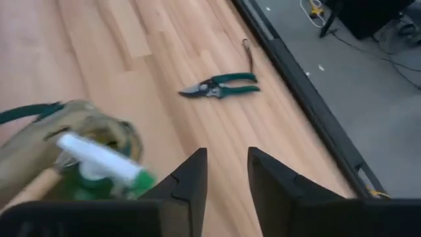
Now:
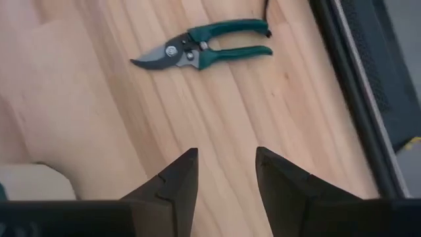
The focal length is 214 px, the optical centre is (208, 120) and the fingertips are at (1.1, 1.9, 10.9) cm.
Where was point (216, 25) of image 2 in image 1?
[227, 75]
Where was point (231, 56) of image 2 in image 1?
[237, 91]
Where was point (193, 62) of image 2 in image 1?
[216, 94]
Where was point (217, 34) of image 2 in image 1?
[228, 80]
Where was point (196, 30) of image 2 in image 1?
[216, 77]
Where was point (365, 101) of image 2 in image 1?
[320, 121]
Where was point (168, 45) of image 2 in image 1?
[200, 84]
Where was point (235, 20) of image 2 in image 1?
[236, 73]
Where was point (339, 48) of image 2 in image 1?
[298, 92]
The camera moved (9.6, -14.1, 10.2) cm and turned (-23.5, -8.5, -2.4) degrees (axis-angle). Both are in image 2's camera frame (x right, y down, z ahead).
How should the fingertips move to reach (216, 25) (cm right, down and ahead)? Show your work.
Same point in image 1: (227, 75)
Lens distortion: small
Corrected for the turn = (227, 75) rotated by (23.5, 8.5, 2.4) degrees = (272, -33)
Disparity in y = -33 - 25 = -58 px
Pixels from centre = -33 - 120 = -153 px
Depth = (focal length · move down - pixels from centre · move ahead) / disparity = (214 · (-14.1) - (-153) · 10.2) / (-58) = (-3017.4 - (-1560.6)) / (-58) = -1456.8 / (-58) = 25.1 cm
Right of the camera = (x - centre x) · depth / focal length = (216 - 208) · 25.1 / 214 = 0.9 cm
Down from the camera = (y - centre y) · depth / focal length = (25 - 120) · 25.1 / 214 = -11.1 cm
From the fingertips = (right, down, depth) - fingertips = (0.9, -11.1, 25.1) - (1.1, 1.9, 10.9) = (-0.2, -13.0, 14.2) cm
Would closing now pinch that exact spot? no
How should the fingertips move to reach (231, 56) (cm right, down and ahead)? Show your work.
Same point in image 1: (237, 91)
Lens distortion: small
Corrected for the turn = (237, 91) rotated by (23.5, 8.5, 2.4) degrees = (282, -11)
Disparity in y = -11 - 56 = -67 px
Pixels from centre = -11 - 120 = -131 px
Depth = (focal length · move down - pixels from centre · move ahead) / disparity = (214 · (-14.1) - (-131) · 10.2) / (-67) = (-3017.4 - (-1336.2)) / (-67) = -1681.2 / (-67) = 25.1 cm
Right of the camera = (x - centre x) · depth / focal length = (231 - 208) · 25.1 / 214 = 2.7 cm
Down from the camera = (y - centre y) · depth / focal length = (56 - 120) · 25.1 / 214 = -7.5 cm
From the fingertips = (right, down, depth) - fingertips = (2.7, -7.5, 25.1) - (1.1, 1.9, 10.9) = (1.6, -9.4, 14.2) cm
Would closing now pinch that exact spot? no
